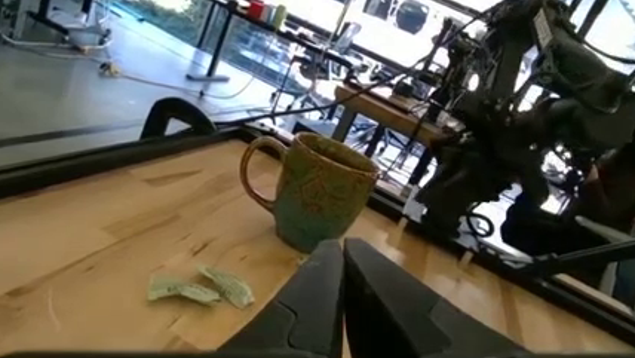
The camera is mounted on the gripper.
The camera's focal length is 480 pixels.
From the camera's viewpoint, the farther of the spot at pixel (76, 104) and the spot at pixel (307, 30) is the spot at pixel (307, 30).
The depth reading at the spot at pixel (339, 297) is 7.7 centimetres.
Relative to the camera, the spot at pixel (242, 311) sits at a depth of 39.6 centimetres.
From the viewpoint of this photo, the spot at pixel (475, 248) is 74.4 centimetres away.
